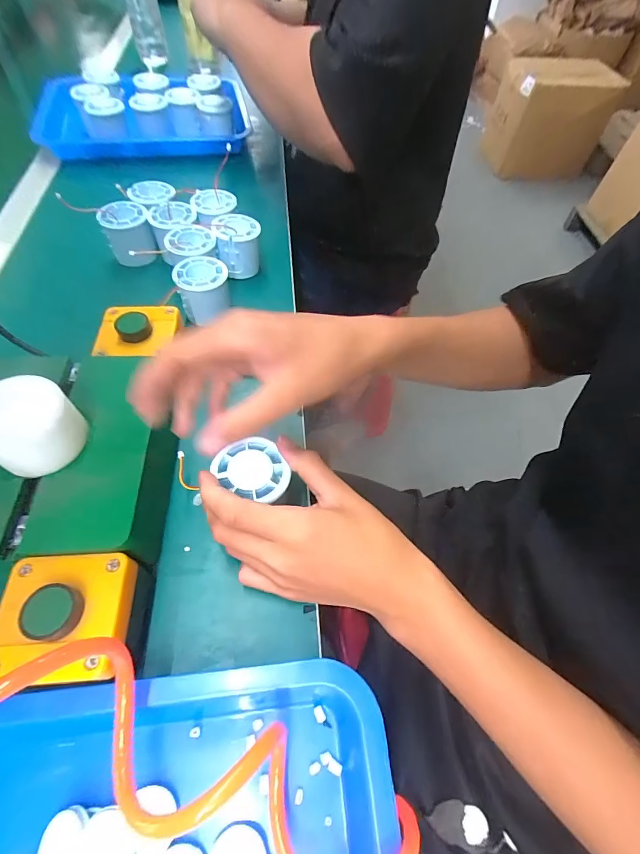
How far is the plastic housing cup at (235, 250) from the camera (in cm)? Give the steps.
Opposite edges: (235, 213), (235, 280)
Actual span ≈ 8.1 cm
Apparent span = 280 - 213 = 67 px
Focal length ≈ 380 px
Depth = focal length * actual span / apparent span = 380 * 8.1 / 67 = 45.9 cm
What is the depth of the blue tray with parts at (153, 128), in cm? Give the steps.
Opposite edges: (31, 125), (248, 120)
Actual span ≈ 36.7 cm
Apparent span = sqrt((248 - 31)^2 + (125 - 120)^2) = 217 px
Depth = focal length * actual span / apparent span = 380 * 36.7 / 217 = 64.3 cm
